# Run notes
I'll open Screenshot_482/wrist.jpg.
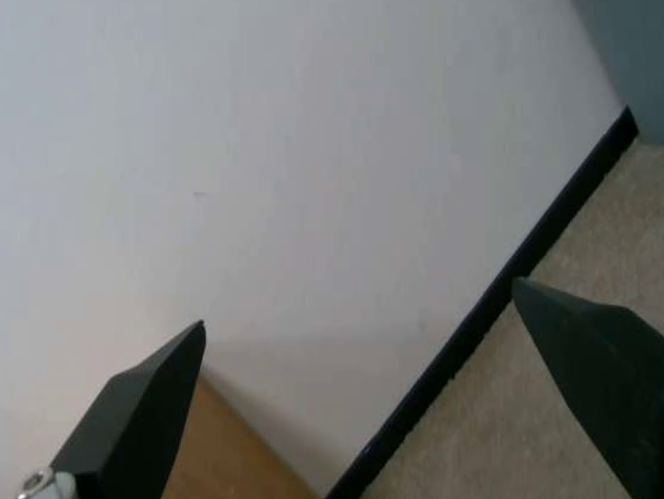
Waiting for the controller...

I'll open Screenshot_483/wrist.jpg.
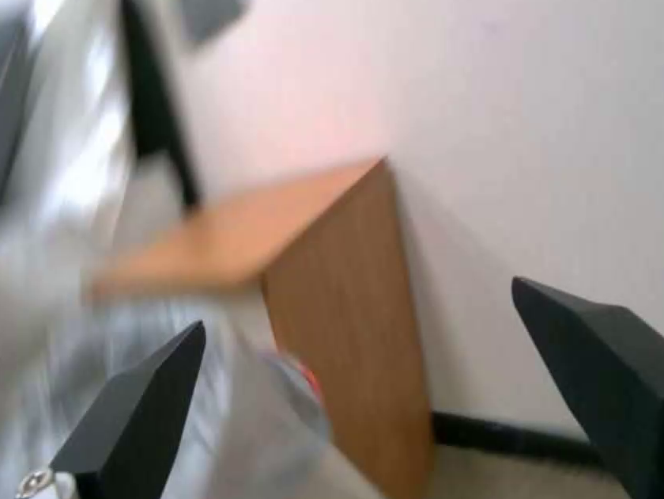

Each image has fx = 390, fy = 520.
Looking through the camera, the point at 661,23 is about 16.0 inches away.
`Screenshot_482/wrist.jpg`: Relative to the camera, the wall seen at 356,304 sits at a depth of 27.9 inches.
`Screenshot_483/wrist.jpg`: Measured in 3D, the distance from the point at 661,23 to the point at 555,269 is 9.7 inches.
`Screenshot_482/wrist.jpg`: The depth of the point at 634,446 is 3.2 inches.
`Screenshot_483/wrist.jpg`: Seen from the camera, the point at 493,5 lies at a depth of 19.0 inches.
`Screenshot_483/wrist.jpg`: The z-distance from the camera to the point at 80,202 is 25.9 inches.
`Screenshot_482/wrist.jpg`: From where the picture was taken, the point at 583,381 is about 3.7 inches away.
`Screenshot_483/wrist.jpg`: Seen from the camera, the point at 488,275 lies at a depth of 23.5 inches.
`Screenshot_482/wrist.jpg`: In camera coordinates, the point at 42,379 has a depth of 25.0 inches.
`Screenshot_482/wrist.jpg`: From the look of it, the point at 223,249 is 25.5 inches from the camera.
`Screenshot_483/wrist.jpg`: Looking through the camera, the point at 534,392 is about 24.2 inches away.
